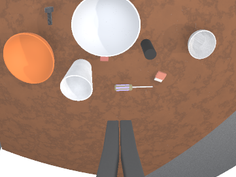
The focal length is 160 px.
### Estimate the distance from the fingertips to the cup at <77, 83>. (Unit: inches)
About 14.3 inches.

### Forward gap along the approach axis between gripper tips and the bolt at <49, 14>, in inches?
About 12.4 inches.

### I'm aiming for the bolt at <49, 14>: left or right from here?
Left.

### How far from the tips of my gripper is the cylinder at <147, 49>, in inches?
About 11.5 inches.

